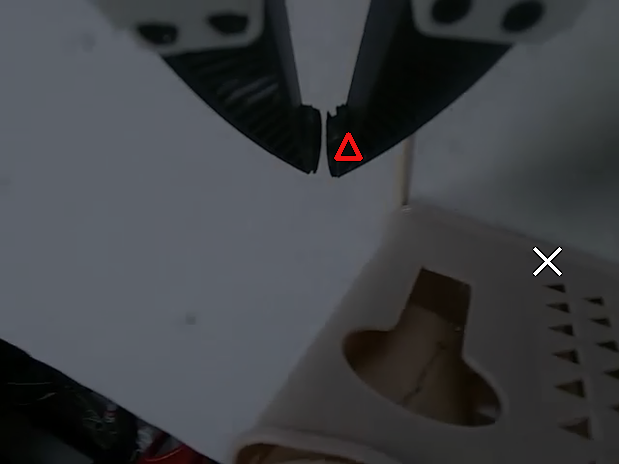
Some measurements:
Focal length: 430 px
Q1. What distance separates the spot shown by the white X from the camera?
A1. 219 millimeters

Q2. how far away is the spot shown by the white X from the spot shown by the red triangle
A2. 153 millimeters

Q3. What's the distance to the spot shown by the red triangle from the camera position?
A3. 121 millimeters

